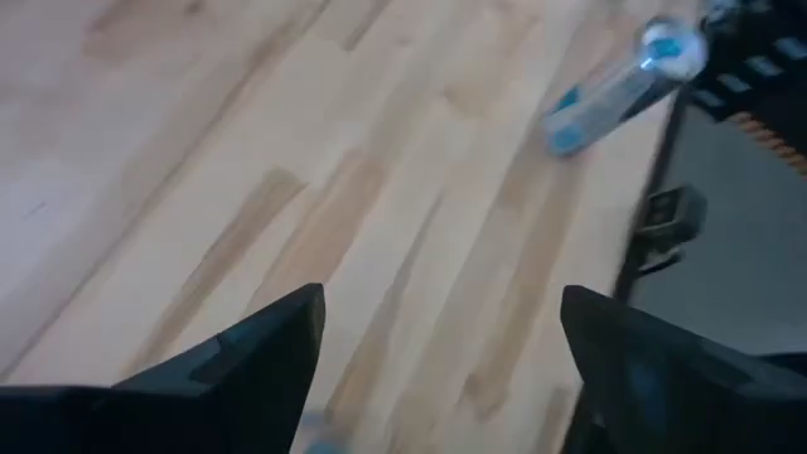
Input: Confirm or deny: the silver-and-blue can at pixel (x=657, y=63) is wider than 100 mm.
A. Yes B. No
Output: B.
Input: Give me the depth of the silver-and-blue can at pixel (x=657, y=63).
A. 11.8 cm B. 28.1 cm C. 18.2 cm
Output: B.
